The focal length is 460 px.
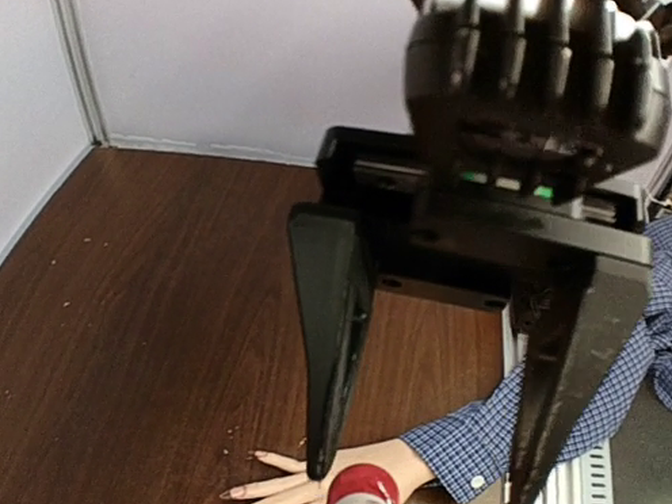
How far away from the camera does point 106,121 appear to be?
76.8cm

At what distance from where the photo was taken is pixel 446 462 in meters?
0.36

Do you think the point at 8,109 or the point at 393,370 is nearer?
the point at 393,370

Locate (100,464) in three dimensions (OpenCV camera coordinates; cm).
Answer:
(-24.0, 20.7, 38.3)

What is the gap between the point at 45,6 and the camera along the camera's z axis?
57.0cm

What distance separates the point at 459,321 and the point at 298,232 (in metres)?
0.43

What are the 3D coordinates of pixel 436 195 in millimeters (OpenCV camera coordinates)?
(29, -16, 128)

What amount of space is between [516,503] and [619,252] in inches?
3.29

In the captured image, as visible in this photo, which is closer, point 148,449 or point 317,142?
point 148,449

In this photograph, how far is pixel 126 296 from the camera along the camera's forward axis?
0.53 m

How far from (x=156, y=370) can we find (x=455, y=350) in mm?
335

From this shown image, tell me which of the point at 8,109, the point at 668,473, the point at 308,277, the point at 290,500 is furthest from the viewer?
the point at 8,109

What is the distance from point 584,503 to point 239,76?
725 mm

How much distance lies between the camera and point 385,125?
2.214ft

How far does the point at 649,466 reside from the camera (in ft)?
1.27

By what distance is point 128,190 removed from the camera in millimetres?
664

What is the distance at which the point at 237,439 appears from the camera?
0.41 m
